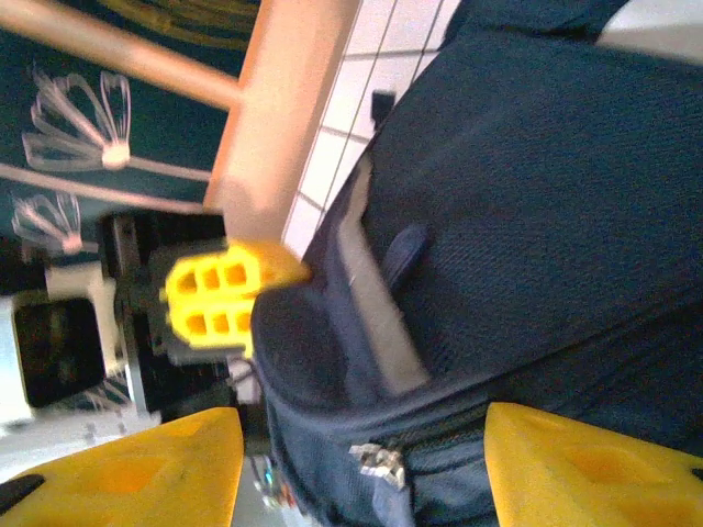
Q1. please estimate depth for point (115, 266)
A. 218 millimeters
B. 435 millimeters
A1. A.

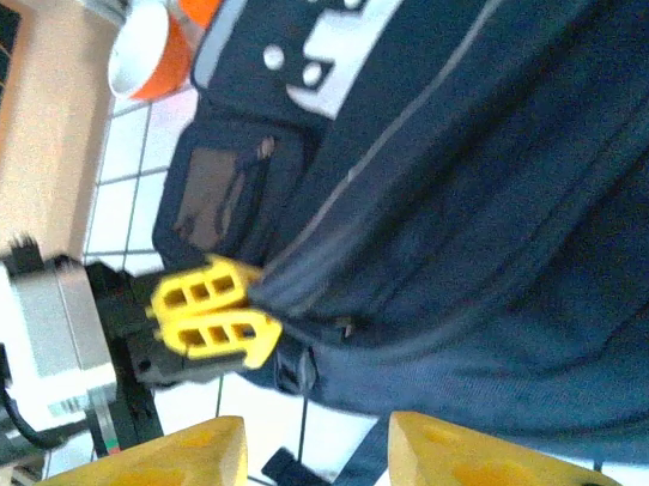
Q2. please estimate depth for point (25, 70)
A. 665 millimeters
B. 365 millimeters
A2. A.

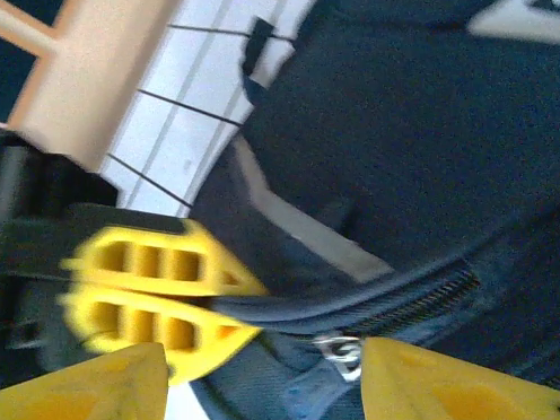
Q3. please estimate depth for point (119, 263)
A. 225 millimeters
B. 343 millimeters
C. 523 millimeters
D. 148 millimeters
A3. D.

